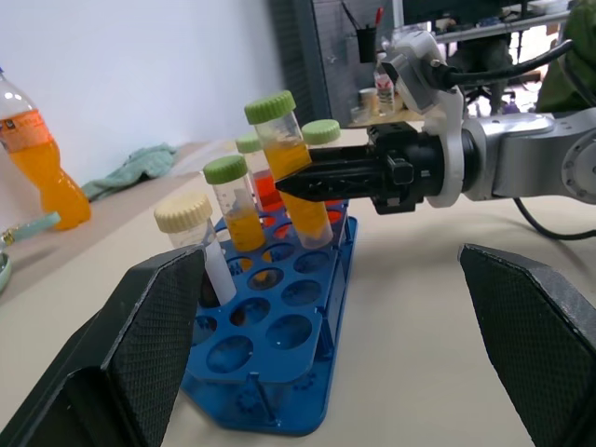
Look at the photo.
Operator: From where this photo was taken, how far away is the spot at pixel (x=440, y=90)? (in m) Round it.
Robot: About 0.23 m.
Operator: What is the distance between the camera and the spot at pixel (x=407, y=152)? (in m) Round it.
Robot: Its depth is about 0.25 m.
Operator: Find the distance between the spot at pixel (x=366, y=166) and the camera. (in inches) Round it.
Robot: Looks like 10 in.
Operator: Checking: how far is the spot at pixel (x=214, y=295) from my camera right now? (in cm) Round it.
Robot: Its depth is about 25 cm.
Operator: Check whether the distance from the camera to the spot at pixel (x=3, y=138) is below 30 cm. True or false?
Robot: False.
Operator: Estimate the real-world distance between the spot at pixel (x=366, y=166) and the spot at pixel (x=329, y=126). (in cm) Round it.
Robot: Approximately 9 cm.
